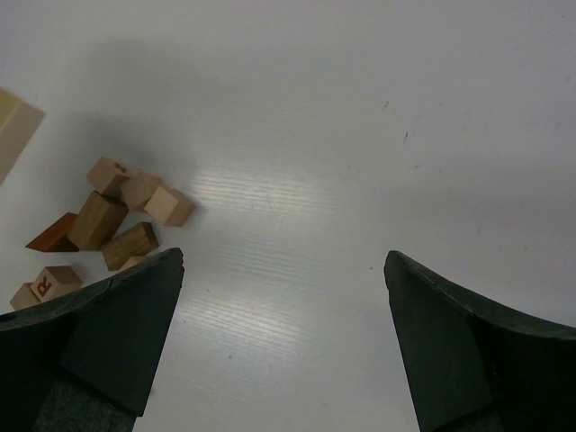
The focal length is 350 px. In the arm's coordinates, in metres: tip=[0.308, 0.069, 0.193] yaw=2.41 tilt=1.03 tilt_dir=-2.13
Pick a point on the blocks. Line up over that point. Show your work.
Blocks: at (117, 216)
Spot straight below the gripper: (347, 259)
Offset right in the picture ≈ -0.248 m
Offset up in the picture ≈ 0.045 m
Picture right, in the arm's axes = (cos(yaw), sin(yaw)) = (cos(2.41), sin(2.41)) = (-0.744, 0.668)
Picture up, in the arm's axes = (-sin(yaw), cos(yaw)) = (-0.668, -0.744)
Move = offset right × picture right + offset up × picture up = -0.248 × (-0.744, 0.668) + 0.045 × (-0.668, -0.744) = (0.154, -0.199) m
Target = tip + move = (0.308, 0.069) + (0.154, -0.199) = (0.462, -0.130) m
Distance to move = √(0.154² + (-0.199)²) = 0.252 m
Lined up before moving (within 0.02 m)? 0.252 ≥ 0.02, so no
